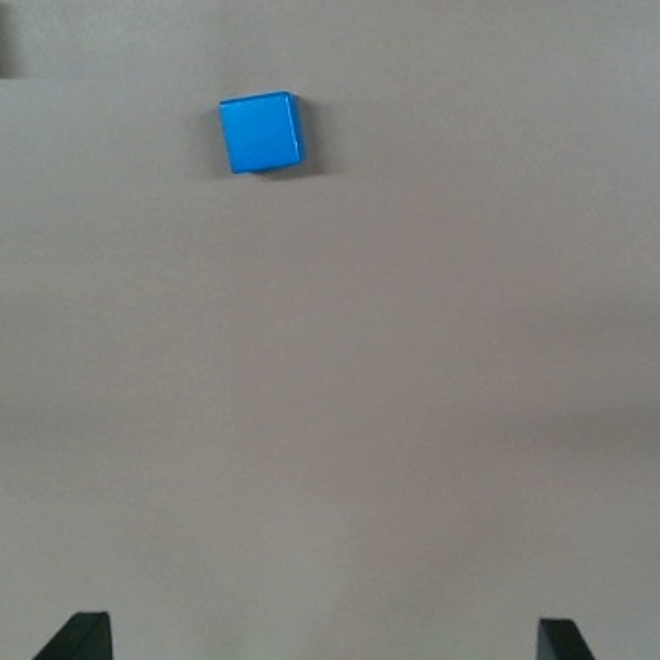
teleop check: sideways distance from claw to the blue block seen at x=260, y=124? [mm] Return JSON. Count right as positive.
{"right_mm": -69}
Going 260 millimeters along the direction the fingers point: short of the blue block seen at x=260, y=124 still? Return JSON.
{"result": true}
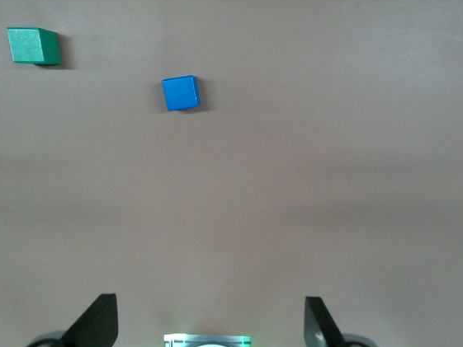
teleop check: sideways distance from claw to the blue block seen at x=181, y=89? [mm] Return JSON. Count right as positive.
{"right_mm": -72}
Going 200 millimeters along the direction the fingers point: short of the blue block seen at x=181, y=89 still? Return JSON.
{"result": true}
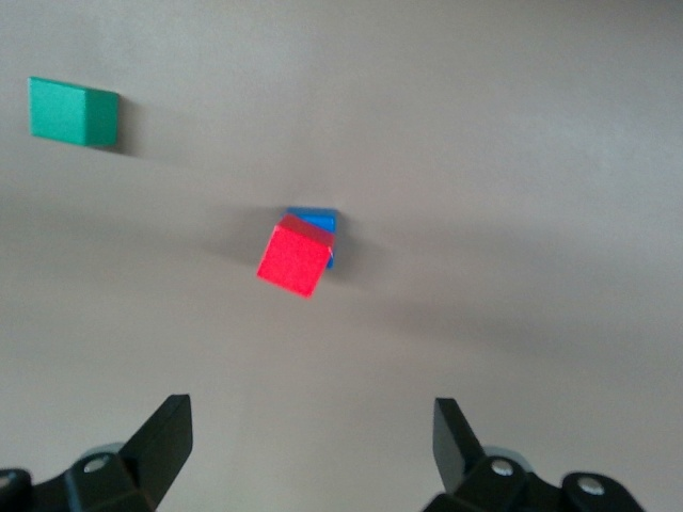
teleop check: sideways distance from claw to the green block seen at x=67, y=112? [mm] Return JSON. Positive means right.
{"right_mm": -218}
Going 100 millimeters along the direction the fingers point: short of the green block seen at x=67, y=112 still? Return JSON.
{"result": true}
